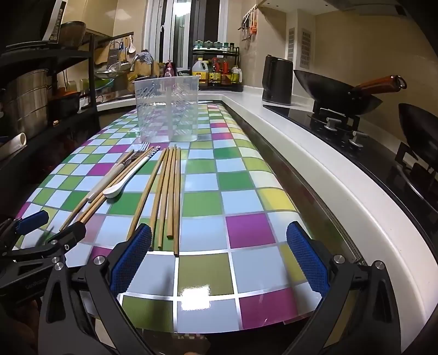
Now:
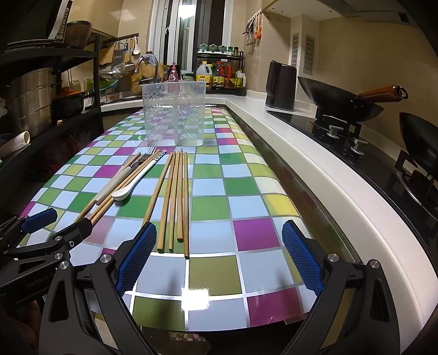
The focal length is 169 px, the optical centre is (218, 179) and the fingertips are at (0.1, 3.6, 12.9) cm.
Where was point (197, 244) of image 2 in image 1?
[187, 241]
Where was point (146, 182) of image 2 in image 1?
[137, 179]
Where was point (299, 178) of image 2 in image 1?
[296, 172]
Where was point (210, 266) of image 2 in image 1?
[201, 265]
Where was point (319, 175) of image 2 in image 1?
[318, 169]
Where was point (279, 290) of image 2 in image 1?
[274, 290]
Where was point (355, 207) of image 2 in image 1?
[355, 202]
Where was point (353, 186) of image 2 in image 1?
[352, 179]
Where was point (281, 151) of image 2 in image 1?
[278, 146]
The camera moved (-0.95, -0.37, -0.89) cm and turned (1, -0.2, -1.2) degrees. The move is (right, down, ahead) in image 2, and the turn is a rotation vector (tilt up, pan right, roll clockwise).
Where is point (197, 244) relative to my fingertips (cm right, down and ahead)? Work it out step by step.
Same point in image 1: (187, 241)
Lens distortion: small
With the camera's turn undone = (187, 241) rotated by (-1, 0.2, 1.2) degrees = (186, 244)
Shift in x = 186 - 197 = -11 px
Pixels from centre = 186 - 218 = -32 px
Depth = (focal length * move right - pixels from centre * move ahead) / shift = (169 * (-0.95) - (-32) * (-0.89)) / (-11) = (-160.55 - 28.48) / (-11) = -189.03 / (-11) = 17.2 cm
Right of the camera ≈ -2.3 cm
Down from the camera ≈ 7.1 cm
From the fingertips = (right, down, depth) - fingertips = (-2.3, 7.1, 17.2) - (0.1, 3.6, 12.9) = (-2.4, 3.5, 4.3) cm
Would the fingertips close on that exact spot? no
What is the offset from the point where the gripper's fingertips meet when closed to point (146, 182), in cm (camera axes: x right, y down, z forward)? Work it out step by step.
Same point in image 1: (137, 179)
Lens distortion: small
With the camera's turn undone = (137, 179) rotated by (-1, 0.2, 1.2) degrees = (138, 180)
Shift in x = 138 - 146 = -8 px, too small to triangulate
Depth by eye ≈ 25.8 cm
Right of the camera ≈ -11.8 cm
Down from the camera ≈ 0.6 cm
From the fingertips = (right, down, depth) - fingertips = (-11.8, 0.6, 25.8) - (0.1, 3.6, 12.9) = (-11.9, -3.0, 12.9) cm
Would the fingertips close on that exact spot? no
